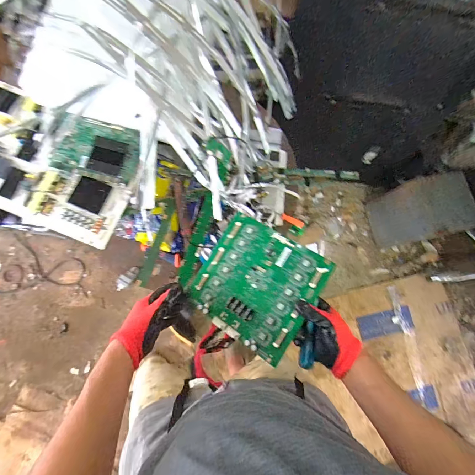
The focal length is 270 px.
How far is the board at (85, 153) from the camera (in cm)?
67.5
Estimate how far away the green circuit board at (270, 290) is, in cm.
53.0
